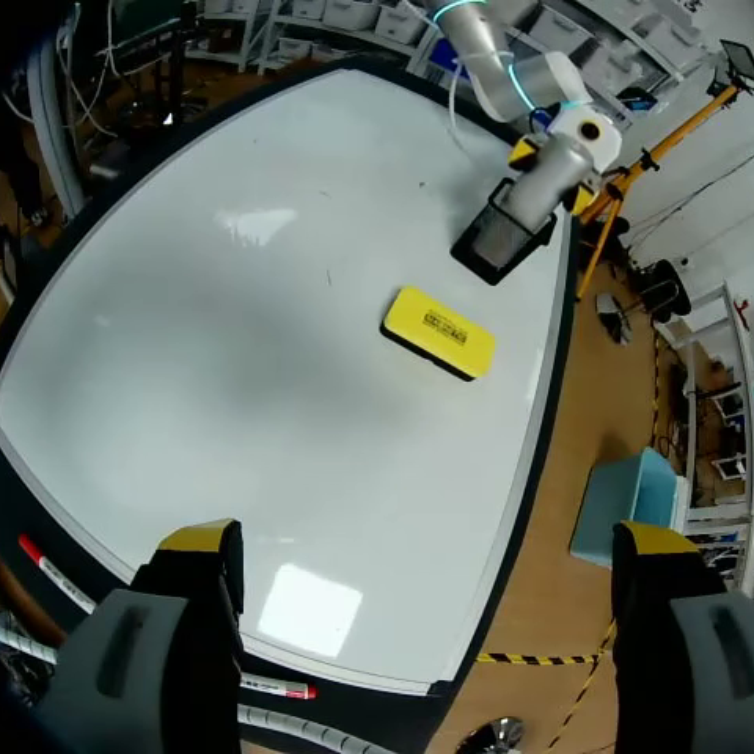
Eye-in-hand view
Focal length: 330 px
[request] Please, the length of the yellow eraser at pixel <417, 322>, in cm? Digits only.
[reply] 10.8
